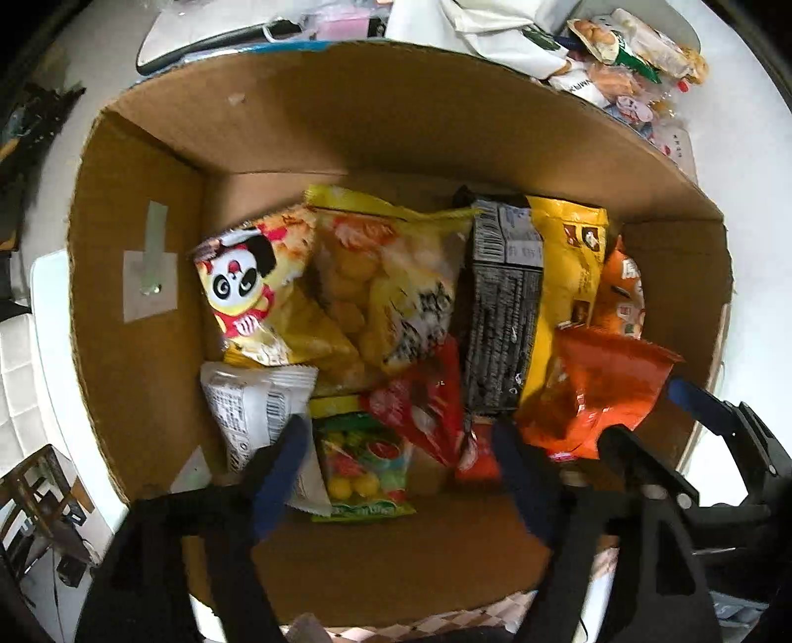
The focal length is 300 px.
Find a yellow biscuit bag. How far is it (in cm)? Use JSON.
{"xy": [389, 264], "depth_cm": 12.8}
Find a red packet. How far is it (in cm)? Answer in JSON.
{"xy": [419, 402], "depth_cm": 14.3}
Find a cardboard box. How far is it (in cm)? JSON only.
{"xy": [223, 139], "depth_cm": 9.4}
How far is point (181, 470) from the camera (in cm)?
11.6
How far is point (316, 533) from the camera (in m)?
0.174
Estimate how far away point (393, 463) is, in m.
0.171
